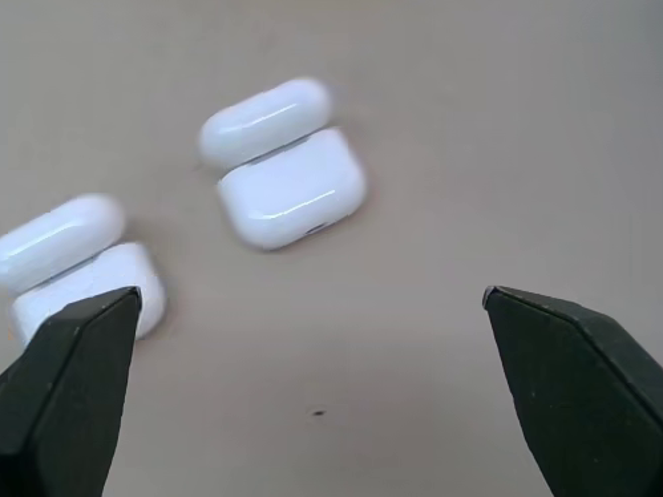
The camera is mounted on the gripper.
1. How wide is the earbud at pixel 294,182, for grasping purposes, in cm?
4.9
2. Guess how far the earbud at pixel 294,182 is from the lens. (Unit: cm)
18.3
